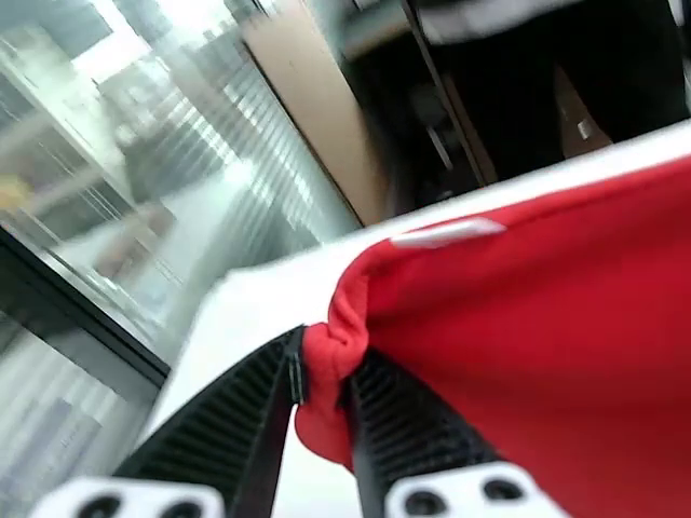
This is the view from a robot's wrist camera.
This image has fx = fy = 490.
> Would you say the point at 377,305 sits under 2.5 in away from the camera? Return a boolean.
False
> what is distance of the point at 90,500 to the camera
70 mm
